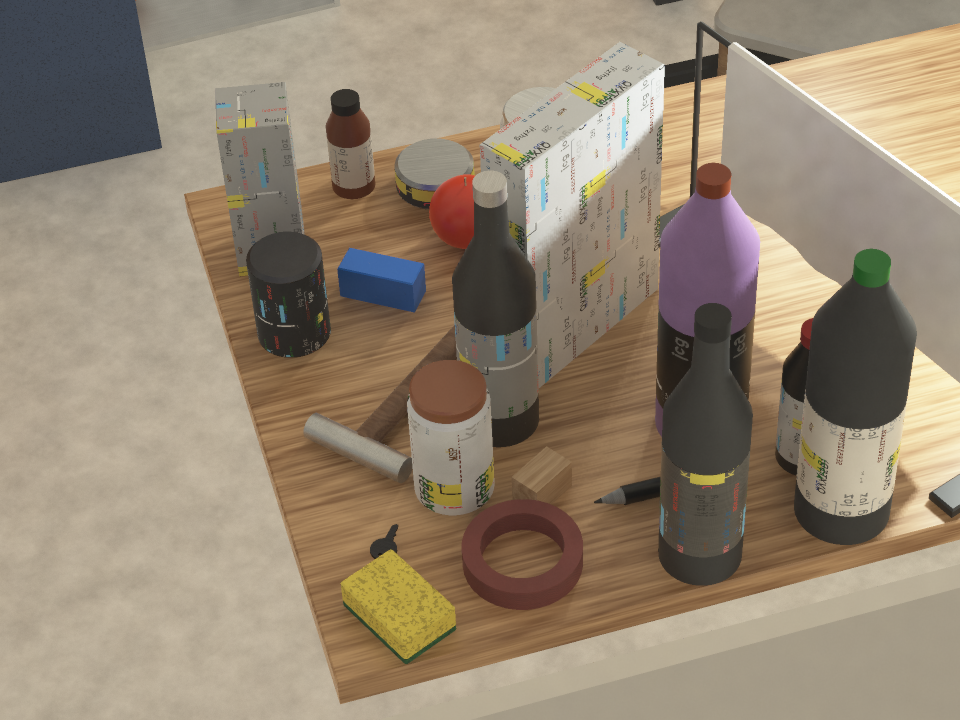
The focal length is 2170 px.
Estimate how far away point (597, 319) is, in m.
2.145
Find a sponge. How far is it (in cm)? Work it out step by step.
Location: (398, 606)
Edges: (360, 569), (437, 642)
Size in the image = √((437 − 360)² + (642 − 569)²) = 106 px
True size ≈ 9.6 cm
Depth = focal length × true size ÷ size in the image = 2170 × 9.6 ÷ 106 = 196.5 cm
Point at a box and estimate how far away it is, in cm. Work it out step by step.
Location: (257, 164)
Edges: (248, 85), (267, 235)
Size in the image = √((267 − 248)² + (235 − 85)²) = 151 px
True size ≈ 15.6 cm
Depth = focal length × true size ÷ size in the image = 2170 × 15.6 ÷ 151 = 224.2 cm
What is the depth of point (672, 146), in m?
2.372
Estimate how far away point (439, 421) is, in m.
1.918
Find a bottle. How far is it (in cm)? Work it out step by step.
Location: (705, 460)
Edges: (662, 441), (750, 447)
Size in the image = √((750 − 662)² + (447 − 441)²) = 88 px
True size ≈ 7.4 cm
Depth = focal length × true size ÷ size in the image = 2170 × 7.4 ÷ 88 = 182.5 cm
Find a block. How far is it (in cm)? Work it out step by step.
Location: (382, 279)
Edges: (337, 270), (425, 289)
Size in the image = √((425 − 337)² + (289 − 270)²) = 90 px
True size ≈ 9.1 cm
Depth = focal length × true size ÷ size in the image = 2170 × 9.1 ÷ 90 = 219.4 cm
